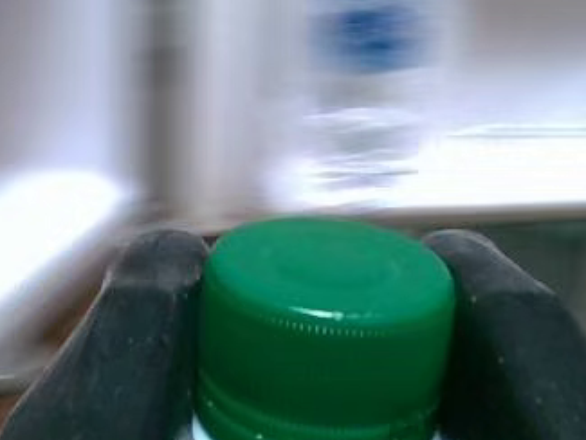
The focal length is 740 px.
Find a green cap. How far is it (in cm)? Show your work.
Pixel: (325, 347)
Endpoints: (200, 340), (446, 365)
Apparent span = √((446 − 200)² + (365 − 340)²) = 247 px
Physical span ≈ 2.5 cm
Depth = focal length × physical span / apparent span = 740 × 2.5 / 247 = 7.5 cm
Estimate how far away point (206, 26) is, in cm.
50.3
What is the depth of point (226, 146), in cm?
52.4
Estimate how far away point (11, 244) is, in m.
0.482
